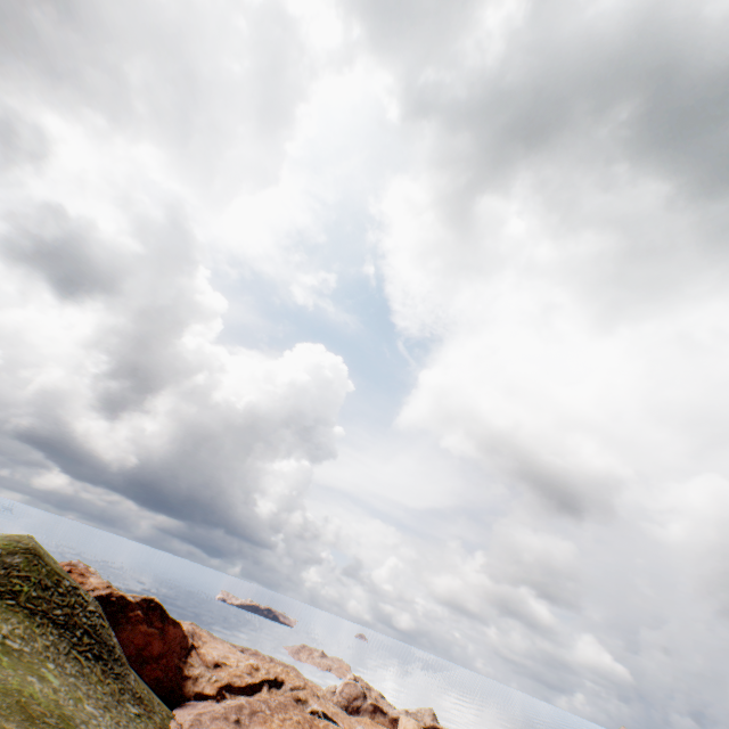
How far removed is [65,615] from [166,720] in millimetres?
14865

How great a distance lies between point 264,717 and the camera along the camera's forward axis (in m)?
45.1

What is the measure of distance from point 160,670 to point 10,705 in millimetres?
36664

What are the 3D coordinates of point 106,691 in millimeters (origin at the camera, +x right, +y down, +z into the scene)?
(-21832, 27711, 30844)

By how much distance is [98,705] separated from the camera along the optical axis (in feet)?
91.4

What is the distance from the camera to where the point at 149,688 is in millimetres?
41031

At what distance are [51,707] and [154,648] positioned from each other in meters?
32.2

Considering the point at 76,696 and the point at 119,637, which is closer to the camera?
the point at 76,696

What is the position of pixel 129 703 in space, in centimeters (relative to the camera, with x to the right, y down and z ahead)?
(-2089, 3010, 3238)

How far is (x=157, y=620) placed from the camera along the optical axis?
4959cm

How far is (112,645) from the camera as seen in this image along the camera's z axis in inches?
1415

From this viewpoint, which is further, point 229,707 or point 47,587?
point 229,707

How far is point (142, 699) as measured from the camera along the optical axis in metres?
35.0

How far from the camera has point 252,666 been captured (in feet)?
212

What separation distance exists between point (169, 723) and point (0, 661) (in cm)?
2082

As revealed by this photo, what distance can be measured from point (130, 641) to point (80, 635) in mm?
16168

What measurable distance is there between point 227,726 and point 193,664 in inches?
899

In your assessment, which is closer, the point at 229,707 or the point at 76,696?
the point at 76,696

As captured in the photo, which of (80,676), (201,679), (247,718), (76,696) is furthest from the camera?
(201,679)

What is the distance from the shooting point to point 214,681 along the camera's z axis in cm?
5525

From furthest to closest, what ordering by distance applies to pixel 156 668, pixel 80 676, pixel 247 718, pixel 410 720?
1. pixel 410 720
2. pixel 156 668
3. pixel 247 718
4. pixel 80 676

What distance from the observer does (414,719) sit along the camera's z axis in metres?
76.2

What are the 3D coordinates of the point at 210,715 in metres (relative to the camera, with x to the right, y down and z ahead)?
(-16.71, 38.05, 39.47)
